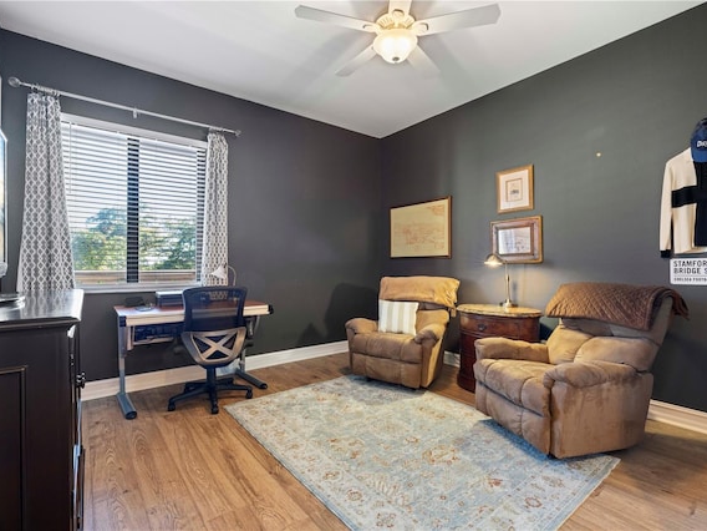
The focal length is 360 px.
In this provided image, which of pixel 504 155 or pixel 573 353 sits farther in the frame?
pixel 504 155

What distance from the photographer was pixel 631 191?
2.69 metres

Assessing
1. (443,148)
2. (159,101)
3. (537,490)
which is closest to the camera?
(537,490)

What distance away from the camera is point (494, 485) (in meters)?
1.81

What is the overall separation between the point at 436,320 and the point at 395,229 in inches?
64.6

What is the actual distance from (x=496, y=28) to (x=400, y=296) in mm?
2416

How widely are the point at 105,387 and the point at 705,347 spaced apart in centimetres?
458

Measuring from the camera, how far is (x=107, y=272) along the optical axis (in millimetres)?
3178

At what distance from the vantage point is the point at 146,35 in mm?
2781

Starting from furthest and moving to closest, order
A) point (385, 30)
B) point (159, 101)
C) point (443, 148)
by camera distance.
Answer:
point (443, 148), point (159, 101), point (385, 30)

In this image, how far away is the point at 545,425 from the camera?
1991 mm

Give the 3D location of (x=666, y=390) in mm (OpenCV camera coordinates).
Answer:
(2273, 908, 2536)

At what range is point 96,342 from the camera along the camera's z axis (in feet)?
10.2

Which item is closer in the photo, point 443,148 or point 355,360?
point 355,360

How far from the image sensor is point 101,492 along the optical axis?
71.7 inches

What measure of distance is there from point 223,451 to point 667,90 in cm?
388

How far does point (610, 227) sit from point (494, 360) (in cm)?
148

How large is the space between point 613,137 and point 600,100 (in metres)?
0.34

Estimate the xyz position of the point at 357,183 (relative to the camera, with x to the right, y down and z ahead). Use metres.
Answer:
(0.06, -1.08, 4.78)

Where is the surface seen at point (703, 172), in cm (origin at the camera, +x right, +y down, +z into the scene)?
(234, -62, 232)

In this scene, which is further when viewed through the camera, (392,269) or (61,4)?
(392,269)

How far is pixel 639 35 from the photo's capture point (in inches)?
104

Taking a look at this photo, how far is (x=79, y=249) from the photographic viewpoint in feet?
10.0
